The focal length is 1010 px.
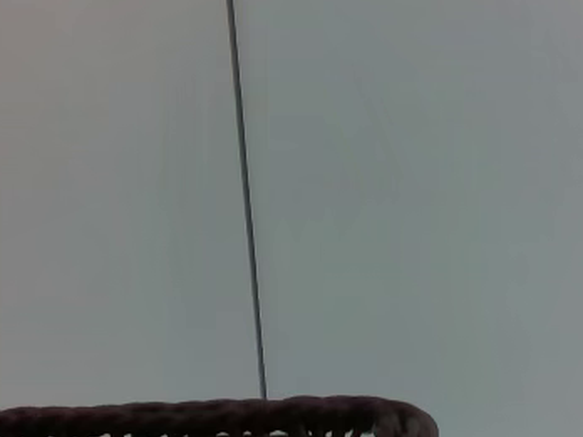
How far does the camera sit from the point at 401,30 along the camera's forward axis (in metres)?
0.568

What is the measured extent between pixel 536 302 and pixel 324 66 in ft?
0.599

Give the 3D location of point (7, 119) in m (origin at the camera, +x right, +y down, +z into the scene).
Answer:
(-0.176, -0.061, 0.645)

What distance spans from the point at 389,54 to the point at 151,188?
0.167 m

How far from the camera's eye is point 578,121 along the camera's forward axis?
55.1 centimetres

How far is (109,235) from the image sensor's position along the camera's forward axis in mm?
639

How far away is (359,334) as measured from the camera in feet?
2.005

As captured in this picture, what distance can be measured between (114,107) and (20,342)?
170mm

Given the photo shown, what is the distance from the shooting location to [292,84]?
0.591 m

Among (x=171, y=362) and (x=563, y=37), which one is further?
(x=171, y=362)

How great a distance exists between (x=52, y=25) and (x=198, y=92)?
0.099 metres

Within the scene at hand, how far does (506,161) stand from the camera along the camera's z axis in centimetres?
56.6

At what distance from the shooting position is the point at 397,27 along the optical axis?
56.8 cm

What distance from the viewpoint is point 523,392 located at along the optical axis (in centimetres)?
59.1

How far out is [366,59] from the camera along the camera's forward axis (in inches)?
22.68

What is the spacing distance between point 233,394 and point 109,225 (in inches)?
5.18

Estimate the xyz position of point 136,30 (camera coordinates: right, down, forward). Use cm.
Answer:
(-9.1, -11.0, 61.1)

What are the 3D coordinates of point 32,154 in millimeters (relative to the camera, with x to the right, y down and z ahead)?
(-161, -39, 644)

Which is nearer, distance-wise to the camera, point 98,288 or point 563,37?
point 563,37

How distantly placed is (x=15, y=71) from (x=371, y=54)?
222 mm
